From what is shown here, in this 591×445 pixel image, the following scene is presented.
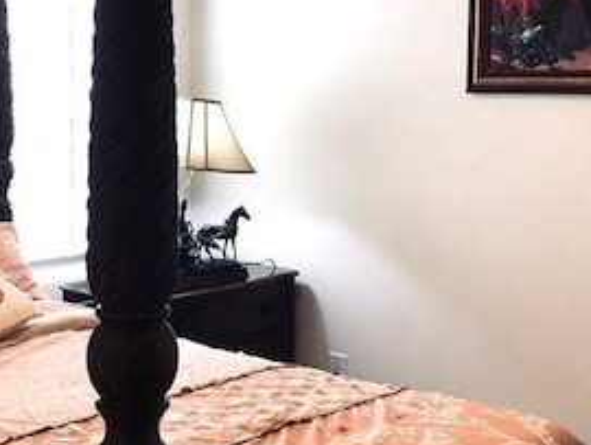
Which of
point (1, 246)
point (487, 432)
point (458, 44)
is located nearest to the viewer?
point (487, 432)

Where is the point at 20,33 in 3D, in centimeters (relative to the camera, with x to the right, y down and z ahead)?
(-95, -65, 373)

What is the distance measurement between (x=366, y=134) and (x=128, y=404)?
2.88 m

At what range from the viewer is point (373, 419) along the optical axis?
2319 millimetres

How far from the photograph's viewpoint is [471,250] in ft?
12.3

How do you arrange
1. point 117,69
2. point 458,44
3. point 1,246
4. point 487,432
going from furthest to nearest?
point 458,44 > point 1,246 > point 487,432 > point 117,69

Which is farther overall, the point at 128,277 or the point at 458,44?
the point at 458,44

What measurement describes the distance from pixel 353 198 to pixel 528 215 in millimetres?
676

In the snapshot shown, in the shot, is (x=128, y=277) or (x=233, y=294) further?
(x=233, y=294)

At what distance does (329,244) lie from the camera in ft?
13.5

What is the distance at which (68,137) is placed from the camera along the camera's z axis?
155 inches

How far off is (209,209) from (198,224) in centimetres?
9

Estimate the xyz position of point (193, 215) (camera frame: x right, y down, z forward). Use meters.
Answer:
(-0.42, -0.03, 4.55)

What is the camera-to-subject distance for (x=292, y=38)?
13.6 feet

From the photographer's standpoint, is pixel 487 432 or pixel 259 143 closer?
pixel 487 432

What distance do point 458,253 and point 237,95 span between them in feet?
3.73

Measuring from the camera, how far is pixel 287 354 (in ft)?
13.7

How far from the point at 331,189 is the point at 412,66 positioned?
56 cm

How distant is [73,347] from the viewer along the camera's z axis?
279 centimetres

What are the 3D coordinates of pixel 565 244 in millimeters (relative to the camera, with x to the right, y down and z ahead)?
(853, 68, 3564)

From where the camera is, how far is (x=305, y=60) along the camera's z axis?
4116 mm

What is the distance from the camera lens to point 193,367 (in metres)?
2.70

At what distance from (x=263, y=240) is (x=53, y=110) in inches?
38.9
